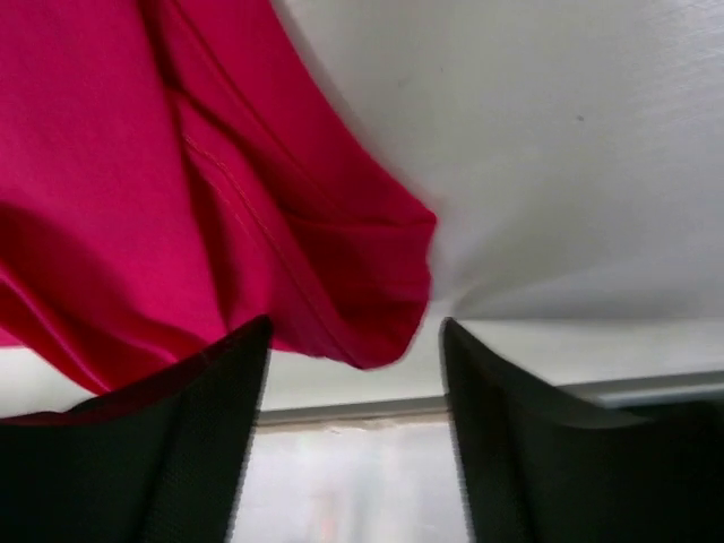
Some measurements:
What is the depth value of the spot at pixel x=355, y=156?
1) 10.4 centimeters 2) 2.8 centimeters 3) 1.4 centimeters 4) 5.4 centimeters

1

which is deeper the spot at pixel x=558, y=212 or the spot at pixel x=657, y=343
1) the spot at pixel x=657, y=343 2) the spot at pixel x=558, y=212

1

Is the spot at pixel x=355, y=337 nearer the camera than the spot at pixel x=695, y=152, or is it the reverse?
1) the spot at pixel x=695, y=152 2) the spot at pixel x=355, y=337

1

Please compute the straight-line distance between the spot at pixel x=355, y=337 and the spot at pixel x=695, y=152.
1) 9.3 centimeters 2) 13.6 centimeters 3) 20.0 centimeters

1

